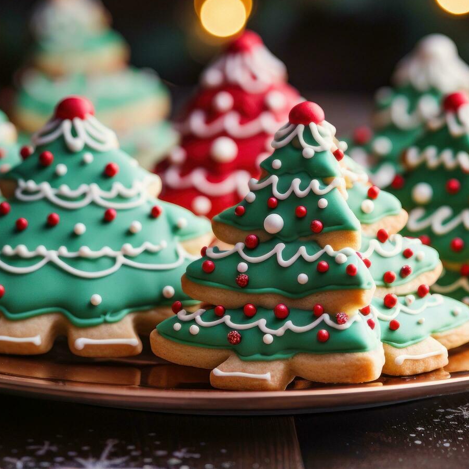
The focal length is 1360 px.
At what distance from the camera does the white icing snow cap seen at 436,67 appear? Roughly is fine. about 51 cm
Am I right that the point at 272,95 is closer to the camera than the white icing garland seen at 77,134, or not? no
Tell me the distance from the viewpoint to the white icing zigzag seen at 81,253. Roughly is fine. about 39 cm
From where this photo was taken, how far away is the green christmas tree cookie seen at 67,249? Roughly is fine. about 39 cm
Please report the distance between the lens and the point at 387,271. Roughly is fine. about 38 cm
